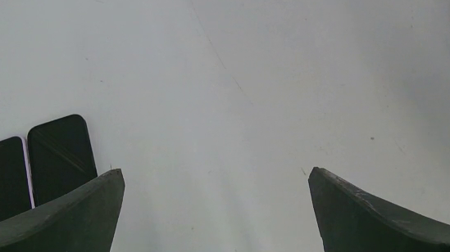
<question>is the phone at x=60, y=150 on the gripper's right side
(yes/no)</question>
<answer>no</answer>
<question>Camera-to-phone at x=60, y=150 range (m)? Leave out the unit.</question>
<answer>0.410</answer>
